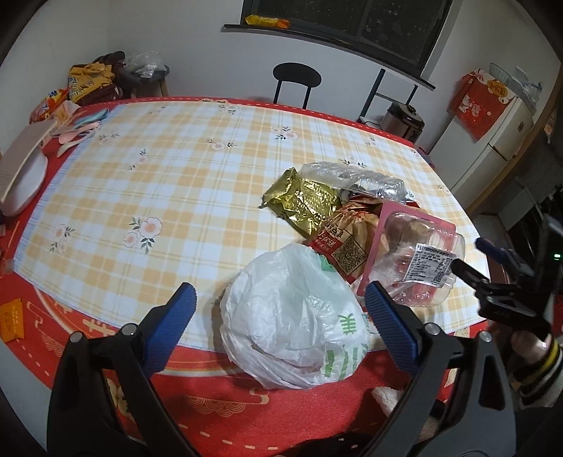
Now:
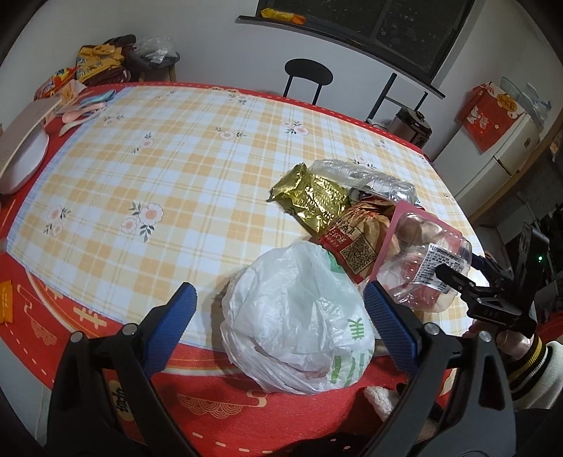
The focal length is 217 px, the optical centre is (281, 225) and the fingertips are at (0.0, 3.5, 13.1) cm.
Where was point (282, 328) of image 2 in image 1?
[276, 326]
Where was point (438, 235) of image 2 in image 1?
[428, 231]
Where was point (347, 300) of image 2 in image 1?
[338, 297]
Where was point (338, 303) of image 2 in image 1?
[328, 300]
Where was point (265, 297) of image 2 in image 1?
[258, 298]
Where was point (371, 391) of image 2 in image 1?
[379, 391]
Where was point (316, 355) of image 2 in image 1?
[309, 350]
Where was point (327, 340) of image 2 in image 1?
[318, 335]
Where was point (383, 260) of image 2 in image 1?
[374, 260]
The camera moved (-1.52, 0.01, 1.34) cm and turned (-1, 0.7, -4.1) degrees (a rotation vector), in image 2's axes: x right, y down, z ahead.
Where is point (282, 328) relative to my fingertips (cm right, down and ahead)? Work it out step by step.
Match in image 1: (276, 326)
Lens distortion: too large to triangulate
Estimated depth ≈ 17.7 cm
Right of the camera ≈ 0.1 cm
Down from the camera ≈ 9.1 cm
From the fingertips = (right, down, depth) − fingertips = (0.1, 9.1, 17.7) − (0.0, 3.5, 13.1) = (0.1, 5.6, 4.6) cm
Between the fingers? no
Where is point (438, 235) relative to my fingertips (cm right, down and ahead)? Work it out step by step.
Match in image 1: (428, 231)
Lens distortion: too large to triangulate
Estimated depth ≈ 20.2 cm
Right of the camera ≈ 18.1 cm
Down from the camera ≈ 1.1 cm
From the fingertips = (right, down, depth) − fingertips = (18.1, 1.1, 20.2) − (0.0, 3.5, 13.1) = (18.1, -2.4, 7.1) cm
Between the fingers? no
